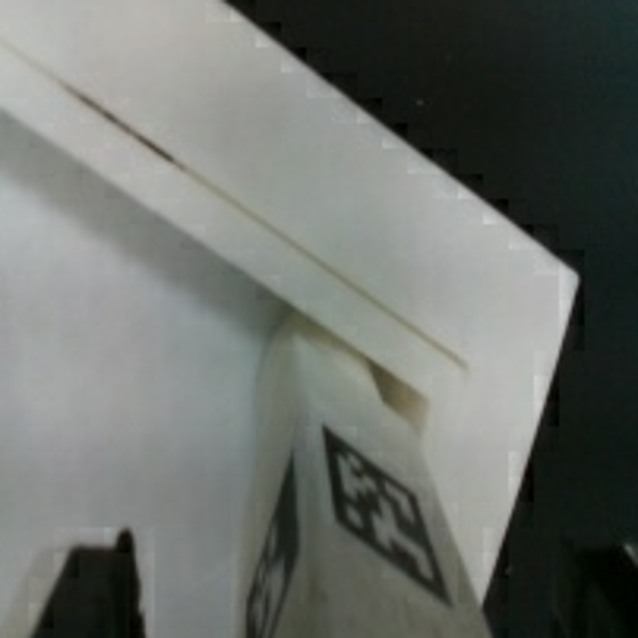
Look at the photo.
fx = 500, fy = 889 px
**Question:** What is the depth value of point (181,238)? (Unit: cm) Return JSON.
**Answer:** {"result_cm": 13.3}

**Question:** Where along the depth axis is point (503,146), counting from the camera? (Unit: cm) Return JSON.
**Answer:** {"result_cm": 14.1}

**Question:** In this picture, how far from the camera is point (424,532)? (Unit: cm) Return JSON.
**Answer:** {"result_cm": 8.7}

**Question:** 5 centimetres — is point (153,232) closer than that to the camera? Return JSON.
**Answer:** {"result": false}

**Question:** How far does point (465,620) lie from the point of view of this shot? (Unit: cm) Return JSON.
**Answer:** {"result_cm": 7.5}

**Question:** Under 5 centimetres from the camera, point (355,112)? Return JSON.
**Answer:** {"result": false}

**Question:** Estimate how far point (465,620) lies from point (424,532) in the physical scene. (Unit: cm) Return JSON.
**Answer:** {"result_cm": 1.4}

